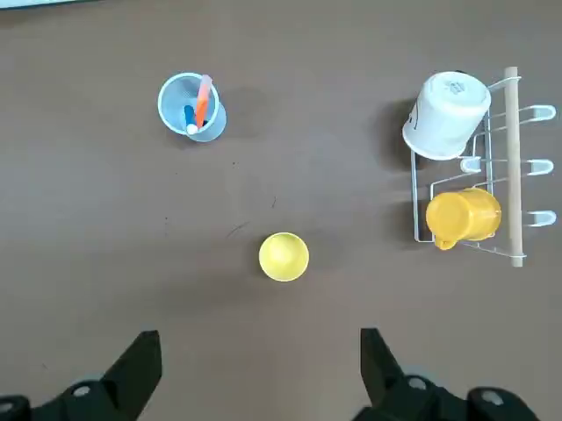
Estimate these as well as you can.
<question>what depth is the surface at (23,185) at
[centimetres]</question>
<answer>60.5 centimetres</answer>
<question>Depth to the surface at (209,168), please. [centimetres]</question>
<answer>59.6 centimetres</answer>
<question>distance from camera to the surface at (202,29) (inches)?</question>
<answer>22.8 inches</answer>
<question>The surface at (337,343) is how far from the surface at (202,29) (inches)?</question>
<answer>23.7 inches</answer>
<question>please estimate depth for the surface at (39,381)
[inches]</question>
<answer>24.8 inches</answer>
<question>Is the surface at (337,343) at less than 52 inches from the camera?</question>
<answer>yes</answer>
